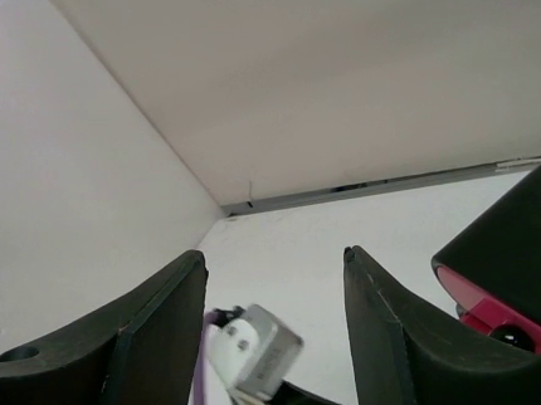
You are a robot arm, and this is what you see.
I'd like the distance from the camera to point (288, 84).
Point (288, 84) sits about 32.4 in away.
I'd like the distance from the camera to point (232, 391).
Point (232, 391) sits about 11.2 in away.
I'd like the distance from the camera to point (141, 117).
Point (141, 117) sits about 40.2 in away.
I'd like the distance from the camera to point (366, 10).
Point (366, 10) sits about 26.7 in away.
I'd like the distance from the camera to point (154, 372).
Point (154, 372) sits about 3.7 in away.
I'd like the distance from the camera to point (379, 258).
Point (379, 258) sits about 27.8 in away.
